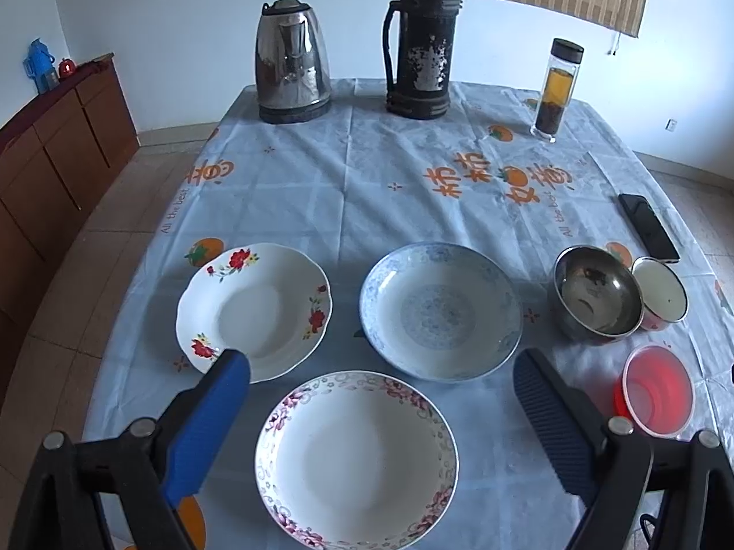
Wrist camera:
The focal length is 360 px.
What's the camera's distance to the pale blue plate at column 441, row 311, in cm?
39.0 centimeters
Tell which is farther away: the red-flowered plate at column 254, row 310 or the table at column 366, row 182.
The table
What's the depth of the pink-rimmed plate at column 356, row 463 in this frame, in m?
0.284 meters
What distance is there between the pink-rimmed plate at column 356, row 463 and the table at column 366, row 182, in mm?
398 millimeters
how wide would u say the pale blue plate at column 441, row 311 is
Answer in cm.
17.6 centimeters
